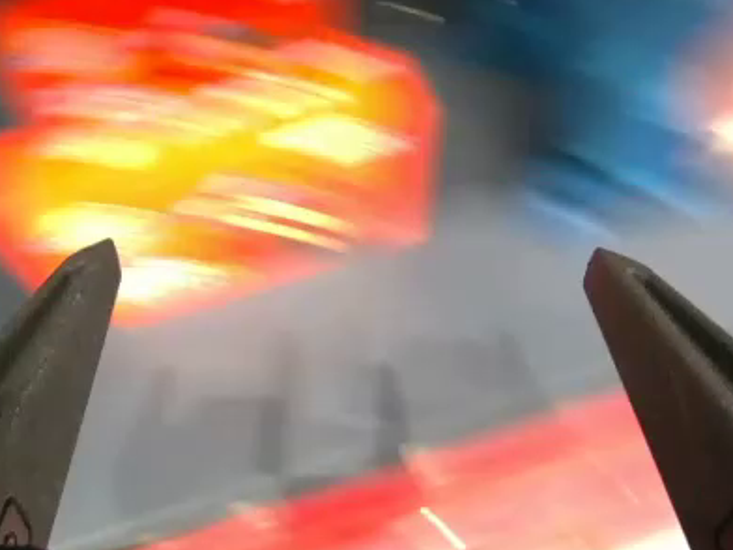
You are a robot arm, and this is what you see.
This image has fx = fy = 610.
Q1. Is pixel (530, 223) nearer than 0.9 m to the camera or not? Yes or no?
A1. Yes

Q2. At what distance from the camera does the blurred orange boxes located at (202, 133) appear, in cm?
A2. 27.7

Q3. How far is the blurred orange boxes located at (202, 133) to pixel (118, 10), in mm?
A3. 110

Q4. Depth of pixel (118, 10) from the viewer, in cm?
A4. 32.4

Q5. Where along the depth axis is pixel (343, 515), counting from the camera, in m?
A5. 0.284

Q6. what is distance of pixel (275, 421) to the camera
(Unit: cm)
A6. 29.8

